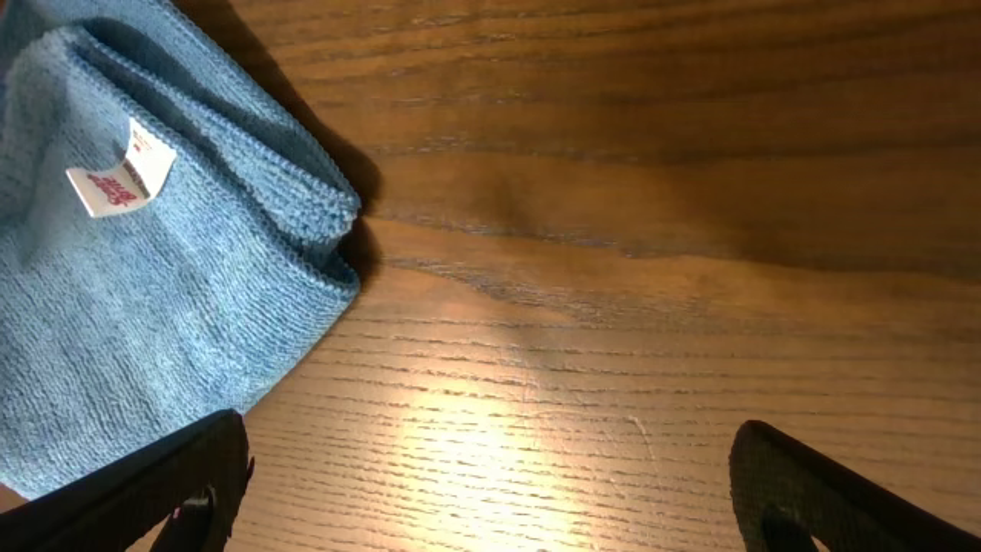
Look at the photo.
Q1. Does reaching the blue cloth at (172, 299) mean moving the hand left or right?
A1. left

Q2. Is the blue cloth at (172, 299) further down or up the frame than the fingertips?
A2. up

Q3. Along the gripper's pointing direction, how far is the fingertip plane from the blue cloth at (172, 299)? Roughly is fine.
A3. 8 centimeters

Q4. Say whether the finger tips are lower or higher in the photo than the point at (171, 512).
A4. higher

